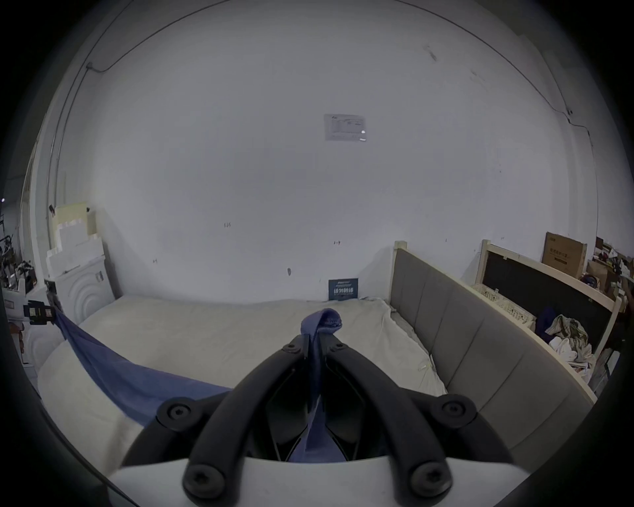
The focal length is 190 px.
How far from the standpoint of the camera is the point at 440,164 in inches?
35.77

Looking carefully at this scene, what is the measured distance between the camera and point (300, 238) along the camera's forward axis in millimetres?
1003

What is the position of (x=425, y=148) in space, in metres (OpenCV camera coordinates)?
(0.644, -0.630, 0.883)

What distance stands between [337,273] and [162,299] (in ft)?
4.054

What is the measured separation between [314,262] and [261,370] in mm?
974

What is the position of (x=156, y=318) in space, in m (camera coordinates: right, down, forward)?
(-0.918, 0.370, 0.771)

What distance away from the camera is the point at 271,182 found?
919 millimetres

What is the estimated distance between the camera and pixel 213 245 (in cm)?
99.0

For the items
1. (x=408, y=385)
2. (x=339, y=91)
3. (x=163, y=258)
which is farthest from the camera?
(x=163, y=258)

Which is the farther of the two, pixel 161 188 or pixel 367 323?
pixel 161 188

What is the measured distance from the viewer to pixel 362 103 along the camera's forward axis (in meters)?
0.809

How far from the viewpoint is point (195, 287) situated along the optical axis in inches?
41.35

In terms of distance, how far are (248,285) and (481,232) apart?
1.660 m

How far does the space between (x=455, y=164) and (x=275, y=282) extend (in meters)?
1.368

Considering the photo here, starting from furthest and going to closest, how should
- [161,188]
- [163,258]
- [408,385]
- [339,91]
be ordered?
1. [163,258]
2. [161,188]
3. [339,91]
4. [408,385]

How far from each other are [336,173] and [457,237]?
2.960 ft

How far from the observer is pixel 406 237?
1023mm

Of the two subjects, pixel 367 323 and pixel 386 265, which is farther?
pixel 386 265

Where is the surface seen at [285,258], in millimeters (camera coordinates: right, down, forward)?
(-174, 25, 1028)

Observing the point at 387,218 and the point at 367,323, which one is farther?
the point at 387,218

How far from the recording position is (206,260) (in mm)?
1010

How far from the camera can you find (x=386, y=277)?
1083 mm

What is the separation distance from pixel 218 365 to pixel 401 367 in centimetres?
65.5
